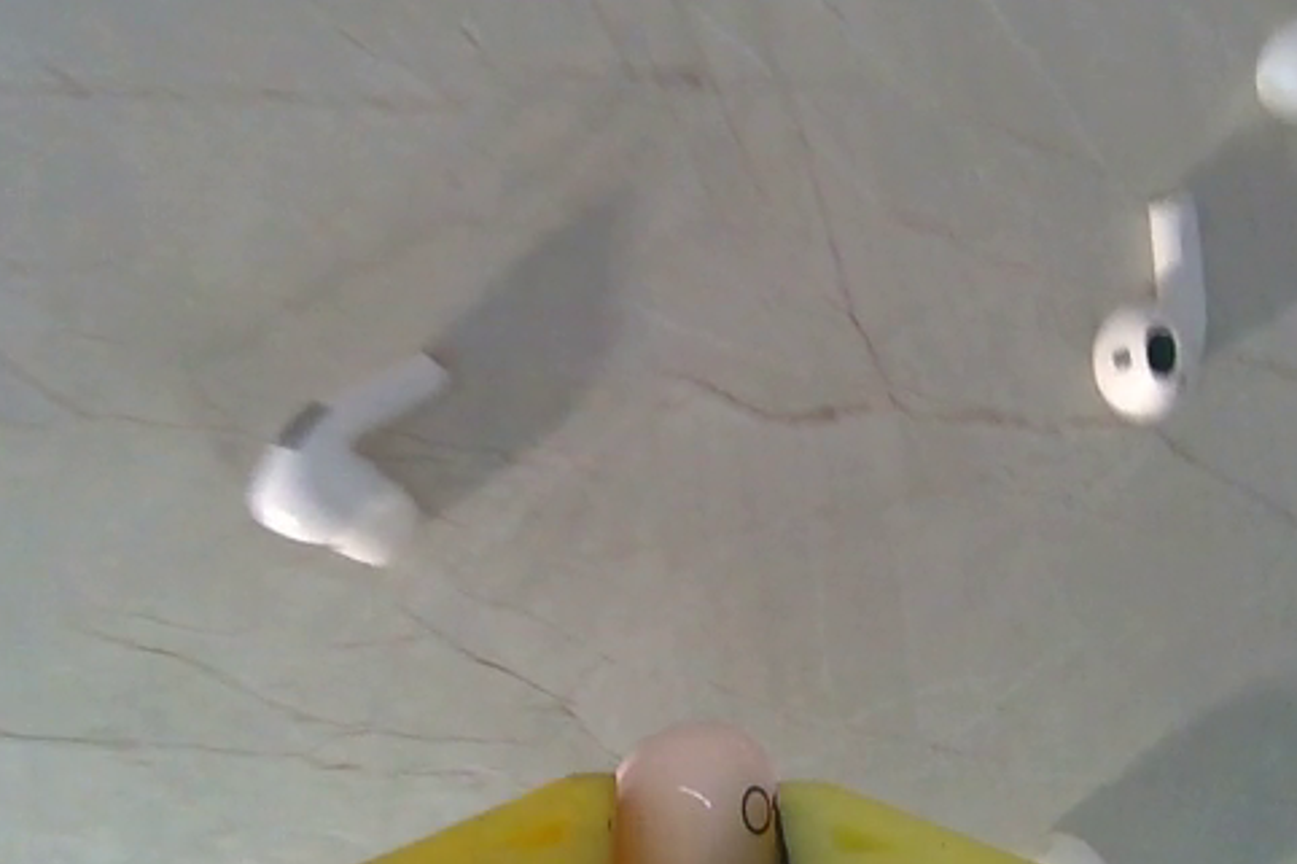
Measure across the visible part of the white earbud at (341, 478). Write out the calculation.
Real size ≈ 2.5 cm
Endpoints: (319, 545), (375, 377)
Apparent size = √((375 - 319)² + (545 - 377)²) = 177 px
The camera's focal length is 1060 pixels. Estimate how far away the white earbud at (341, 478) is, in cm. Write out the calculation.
Distance = focal length × real size / apparent size = 1060 × 2.5 / 177 = 15.0 cm
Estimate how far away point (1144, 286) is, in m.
0.15
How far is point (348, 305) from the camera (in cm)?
15.9
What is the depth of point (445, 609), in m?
0.15
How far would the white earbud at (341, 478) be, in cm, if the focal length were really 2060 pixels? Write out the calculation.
Distance = focal length × real size / apparent size = 2060 × 2.5 / 177 = 29.1 cm
